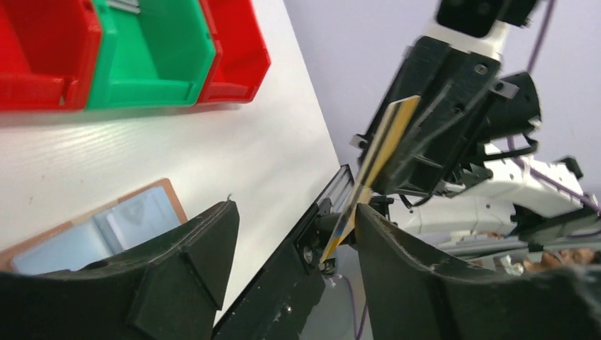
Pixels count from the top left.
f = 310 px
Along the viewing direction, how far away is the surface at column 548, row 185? roughly 38.5 cm
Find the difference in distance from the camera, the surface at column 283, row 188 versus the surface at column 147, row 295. roughly 46.5 cm
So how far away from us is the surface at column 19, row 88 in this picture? roughly 19.0 cm
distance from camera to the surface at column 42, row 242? roughly 21.6 cm
